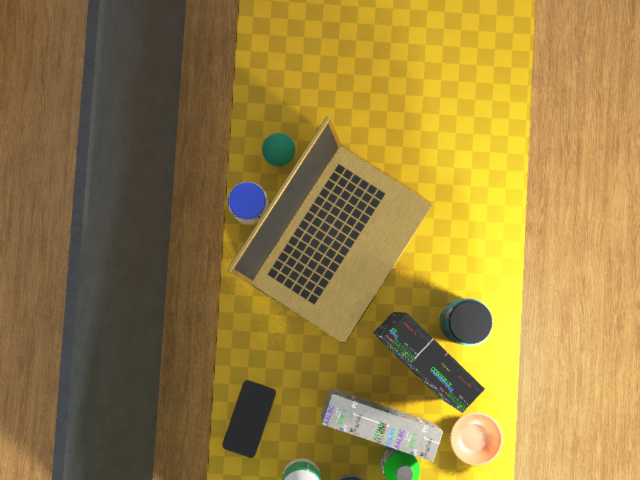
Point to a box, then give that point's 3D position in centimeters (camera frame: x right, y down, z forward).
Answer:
(429, 360), at (18.8, 20.7, 176.9)

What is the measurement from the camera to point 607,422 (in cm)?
296.4

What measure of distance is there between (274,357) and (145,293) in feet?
2.175

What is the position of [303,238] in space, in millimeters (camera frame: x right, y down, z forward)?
(-33, -3, 2044)

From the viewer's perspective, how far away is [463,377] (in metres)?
1.768

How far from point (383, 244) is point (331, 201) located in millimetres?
134

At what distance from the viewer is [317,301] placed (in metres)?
2.037

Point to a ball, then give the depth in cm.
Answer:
[278, 149], 200.2 cm

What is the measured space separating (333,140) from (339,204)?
142 millimetres

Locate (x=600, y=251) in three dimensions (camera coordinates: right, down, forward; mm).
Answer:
(818, 34, 2998)

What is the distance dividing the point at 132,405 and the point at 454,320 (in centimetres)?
94.1

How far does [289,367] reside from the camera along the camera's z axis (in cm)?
203.9

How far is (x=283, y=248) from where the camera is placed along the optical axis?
204.3cm

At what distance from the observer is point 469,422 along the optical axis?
203.1 cm

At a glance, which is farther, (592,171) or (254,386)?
(592,171)

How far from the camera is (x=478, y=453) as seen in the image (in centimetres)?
202.6

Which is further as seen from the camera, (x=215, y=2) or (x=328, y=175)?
(x=215, y=2)

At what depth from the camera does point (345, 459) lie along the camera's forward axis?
6.655 ft

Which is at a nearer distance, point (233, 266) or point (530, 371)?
point (233, 266)
